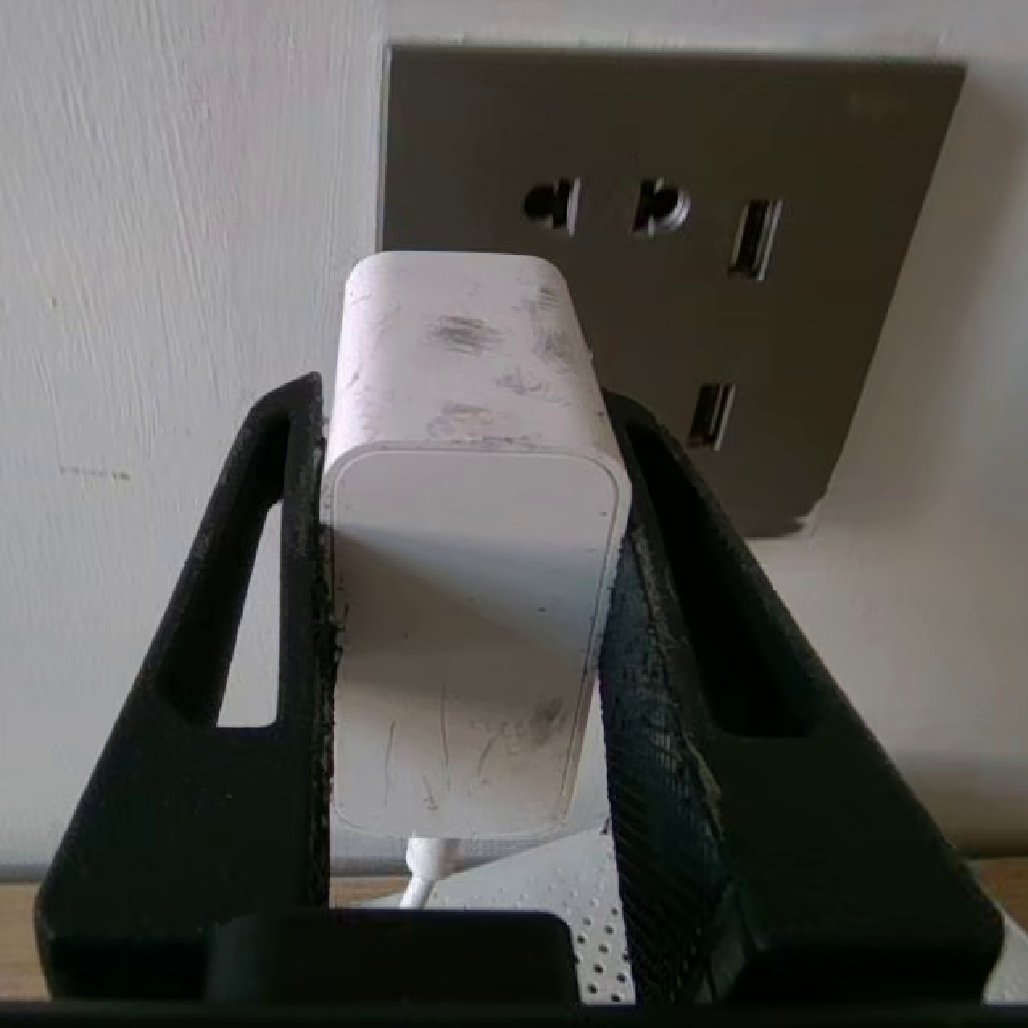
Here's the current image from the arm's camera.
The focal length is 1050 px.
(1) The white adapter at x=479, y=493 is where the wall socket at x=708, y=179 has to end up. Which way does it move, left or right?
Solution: left
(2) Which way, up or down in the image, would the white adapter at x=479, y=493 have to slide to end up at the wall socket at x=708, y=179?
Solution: up
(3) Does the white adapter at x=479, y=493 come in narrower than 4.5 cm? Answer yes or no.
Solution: yes
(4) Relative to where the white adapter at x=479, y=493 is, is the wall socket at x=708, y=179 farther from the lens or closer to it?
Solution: farther
